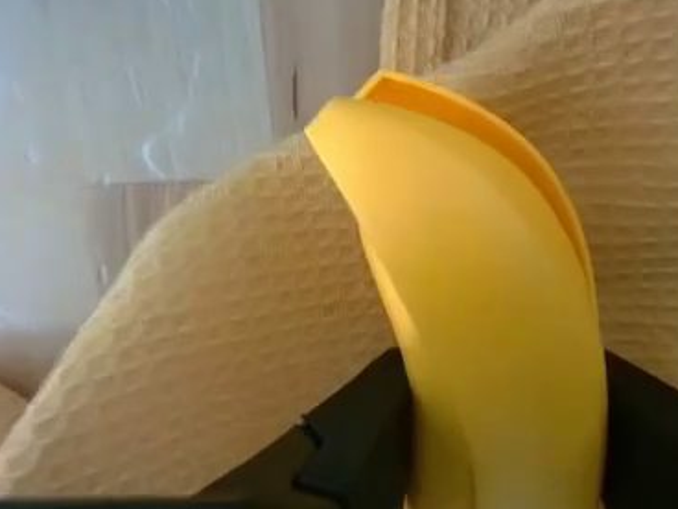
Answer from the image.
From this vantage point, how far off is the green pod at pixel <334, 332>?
I don't see any green pod in this image.
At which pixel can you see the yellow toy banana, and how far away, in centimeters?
<481, 284>, 7.8 cm
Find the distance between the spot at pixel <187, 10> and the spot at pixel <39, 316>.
Approx. 7.7 cm.
